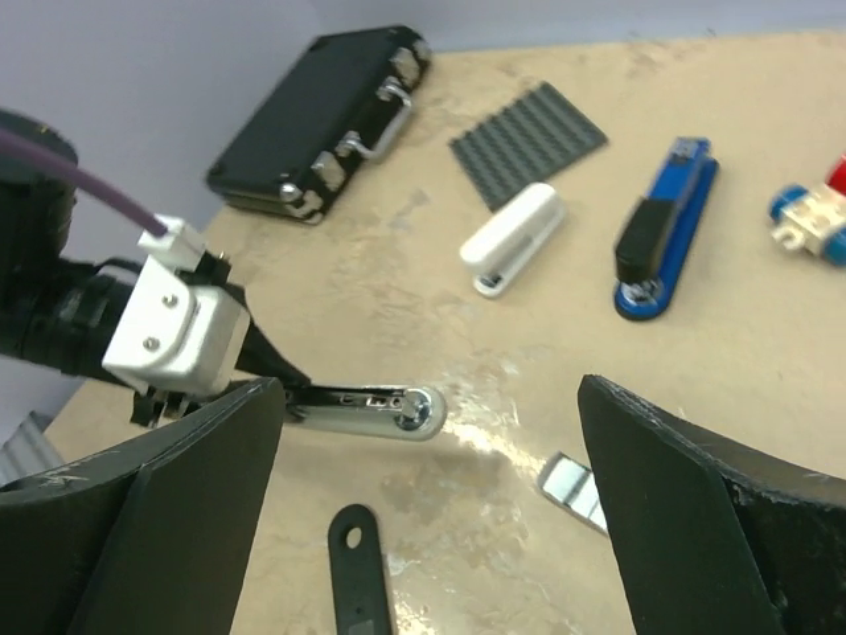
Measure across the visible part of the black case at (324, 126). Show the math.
Physical size ~ 30.5 cm
Edge pixels: (256, 211), (405, 27)
Apparent size = sqrt((405 - 256)**2 + (211 - 27)**2) = 237 px
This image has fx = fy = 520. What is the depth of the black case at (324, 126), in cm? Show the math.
Distance from the camera = focal length * physical size / apparent size = 520 * 30.5 / 237 = 66.9 cm
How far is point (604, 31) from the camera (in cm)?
58.3
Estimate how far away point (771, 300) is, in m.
0.348
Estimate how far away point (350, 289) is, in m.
0.544
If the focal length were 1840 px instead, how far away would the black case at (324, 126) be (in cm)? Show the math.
Distance from the camera = focal length * physical size / apparent size = 1840 * 30.5 / 237 = 236.8 cm
